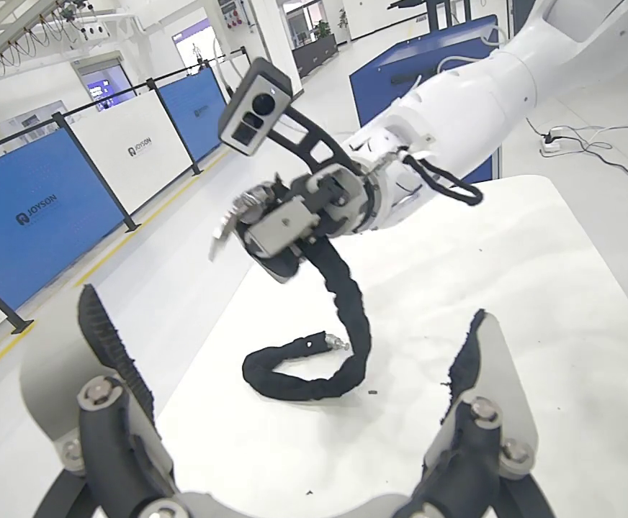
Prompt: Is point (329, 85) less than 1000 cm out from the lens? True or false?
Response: True

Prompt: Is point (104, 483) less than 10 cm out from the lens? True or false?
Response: True

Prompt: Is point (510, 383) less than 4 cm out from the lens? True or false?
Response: False

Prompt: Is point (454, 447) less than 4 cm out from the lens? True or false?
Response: False

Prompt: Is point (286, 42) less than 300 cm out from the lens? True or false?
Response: False

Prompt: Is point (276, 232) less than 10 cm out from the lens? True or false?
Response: False

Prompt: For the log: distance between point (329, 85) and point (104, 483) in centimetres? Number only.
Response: 635.7

